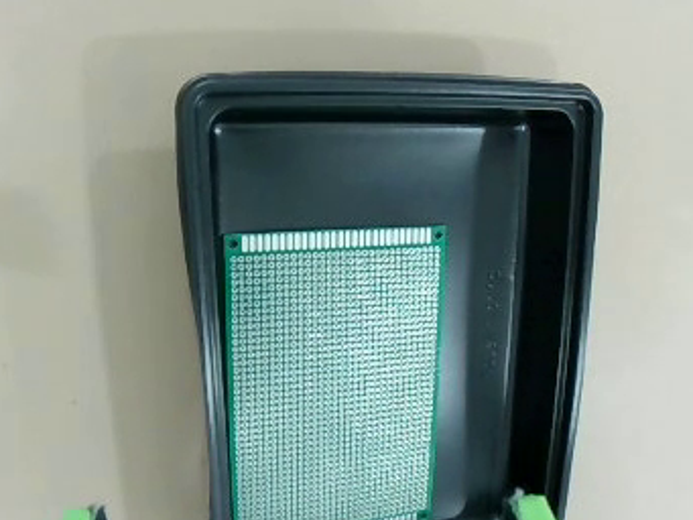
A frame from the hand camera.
Q: Does the surface at (43, 86) or the surface at (350, 435) sit farther from the camera?
A: Probably the surface at (350, 435).
Q: Measured from the camera, is the surface at (622, 230) farther than the surface at (289, 120)?
A: Yep
Q: Is the distance from the camera to the surface at (600, 421) greater than the distance to the surface at (405, 15)?
A: Yep
Q: What's the camera's distance to the surface at (496, 321)? (in meters)
A: The surface at (496, 321) sits about 0.267 metres away.
Q: If I drew a straight line from the surface at (350, 435) to the surface at (622, 230), how long would it be? (in meters)
A: Around 0.140 metres, point to point.
